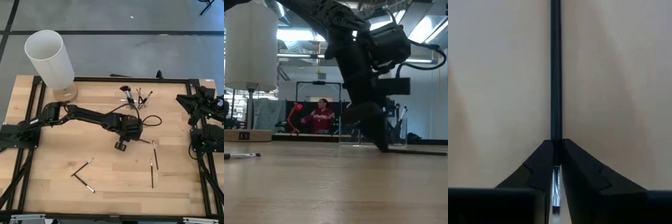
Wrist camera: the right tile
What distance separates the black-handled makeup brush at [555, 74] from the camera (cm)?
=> 10.6 centimetres
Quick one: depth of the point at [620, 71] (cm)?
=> 10.3 centimetres
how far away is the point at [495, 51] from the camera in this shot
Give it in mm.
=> 113 millimetres
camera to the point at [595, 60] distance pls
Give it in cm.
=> 10.5 centimetres
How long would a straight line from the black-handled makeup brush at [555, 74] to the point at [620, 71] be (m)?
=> 0.032 metres
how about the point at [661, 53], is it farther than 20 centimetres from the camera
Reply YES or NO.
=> NO
